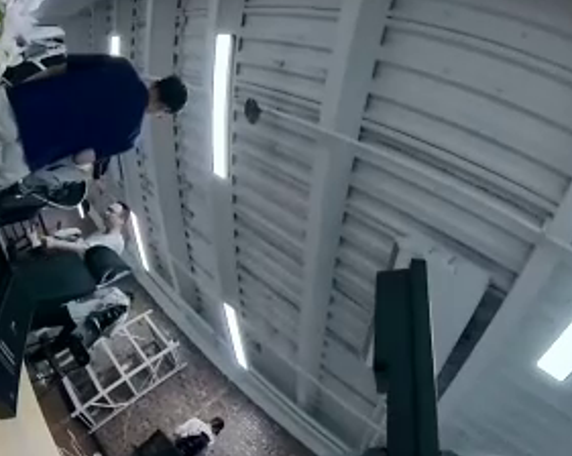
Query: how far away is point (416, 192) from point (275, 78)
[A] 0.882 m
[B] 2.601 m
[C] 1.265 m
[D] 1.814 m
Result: D
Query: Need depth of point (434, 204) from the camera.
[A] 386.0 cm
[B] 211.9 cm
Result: B
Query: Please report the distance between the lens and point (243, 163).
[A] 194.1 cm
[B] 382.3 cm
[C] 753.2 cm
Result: B
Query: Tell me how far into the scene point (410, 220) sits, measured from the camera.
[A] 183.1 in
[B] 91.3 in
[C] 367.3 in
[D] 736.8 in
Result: B
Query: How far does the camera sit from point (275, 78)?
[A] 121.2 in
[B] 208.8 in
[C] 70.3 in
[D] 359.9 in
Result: A
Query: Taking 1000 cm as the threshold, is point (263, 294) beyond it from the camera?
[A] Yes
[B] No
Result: B
